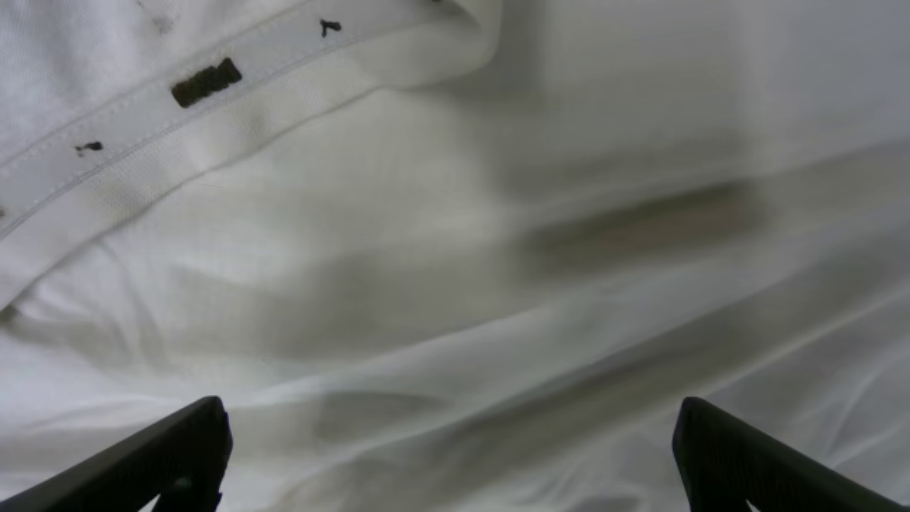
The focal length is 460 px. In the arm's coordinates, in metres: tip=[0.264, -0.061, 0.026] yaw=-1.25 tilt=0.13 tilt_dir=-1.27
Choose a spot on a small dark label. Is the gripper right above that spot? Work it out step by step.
Small dark label: at (206, 81)
Going straight down, the gripper lands at: (434, 310)
Gap right in the picture ≈ -0.048 m
Gap up in the picture ≈ 0.062 m
Picture right, in the arm's axes = (cos(yaw), sin(yaw)) = (cos(-1.25), sin(-1.25)) = (0.315, -0.949)
Picture up, in the arm's axes = (-sin(yaw), cos(yaw)) = (0.949, 0.315)
Move = gap right × picture right + gap up × picture up = -0.048 × (0.315, -0.949) + 0.062 × (0.949, 0.315) = (0.044, 0.065) m
Goal = tip + move = (0.264, -0.061) + (0.044, 0.065) = (0.308, 0.004) m
Length of the move = √(0.044² + 0.065²) = 0.078 m
Lined up (within 0.02 m)? 0.078 ≥ 0.02, so no
